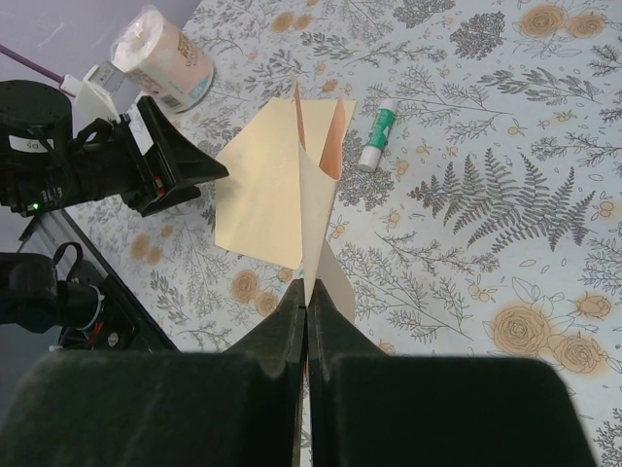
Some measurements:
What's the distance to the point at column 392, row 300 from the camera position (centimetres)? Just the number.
36.8
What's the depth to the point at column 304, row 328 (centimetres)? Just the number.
9.7
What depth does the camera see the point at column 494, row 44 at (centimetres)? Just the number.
40.3
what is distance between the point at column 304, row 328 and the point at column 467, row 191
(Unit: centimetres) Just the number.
31.7
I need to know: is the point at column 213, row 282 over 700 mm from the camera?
No
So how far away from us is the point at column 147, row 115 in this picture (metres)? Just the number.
0.395
